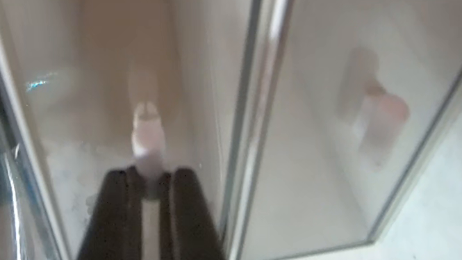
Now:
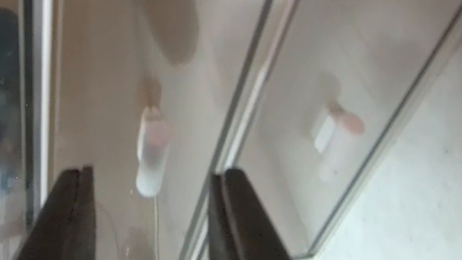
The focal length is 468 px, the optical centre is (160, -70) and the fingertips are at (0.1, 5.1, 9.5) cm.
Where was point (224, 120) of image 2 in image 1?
[236, 111]
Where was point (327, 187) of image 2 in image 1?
[379, 171]
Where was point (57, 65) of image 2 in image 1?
[19, 66]
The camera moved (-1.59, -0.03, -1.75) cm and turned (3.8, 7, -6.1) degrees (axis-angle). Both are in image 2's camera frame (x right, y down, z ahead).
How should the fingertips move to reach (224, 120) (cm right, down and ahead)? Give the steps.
In image 1: (236, 111)
Lens distortion: small
Corrected for the turn = (236, 111) rotated by (-3.8, -7, 6.1) degrees = (158, 150)
Shift in x = 158 - 224 = -66 px
Pixels from centre = 158 - 160 = -2 px
Depth = (focal length · move right - pixels from centre · move ahead) / shift = (468 · (-1.59) - (-2) · (-1.75)) / (-66) = (-744.12 - 3.5) / (-66) = -747.62 / (-66) = 11.3 cm
Right of the camera ≈ 1.6 cm
Down from the camera ≈ 4.3 cm
Offset = (right, down, depth) - fingertips = (1.6, 4.3, 11.3) - (0.1, 5.1, 9.5) = (1.5, -0.8, 1.8) cm
Is that point where the fingertips would close? no
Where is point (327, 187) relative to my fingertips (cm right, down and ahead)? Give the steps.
In image 1: (379, 171)
Lens distortion: small
Corrected for the turn = (379, 171) rotated by (-3.8, -7, 6.1) degrees = (292, 219)
Shift in x = 292 - 327 = -35 px
Pixels from centre = 292 - 160 = 132 px
Depth = (focal length · move right - pixels from centre · move ahead) / shift = (468 · (-1.59) - 132 · (-1.75)) / (-35) = (-744.12 - (-231)) / (-35) = -513.12 / (-35) = 14.7 cm
Right of the camera ≈ 5.3 cm
Down from the camera ≈ 7.5 cm
Offset = (right, down, depth) - fingertips = (5.3, 7.5, 14.7) - (0.1, 5.1, 9.5) = (5.2, 2.4, 5.2) cm
Is that point where the fingertips would close? no
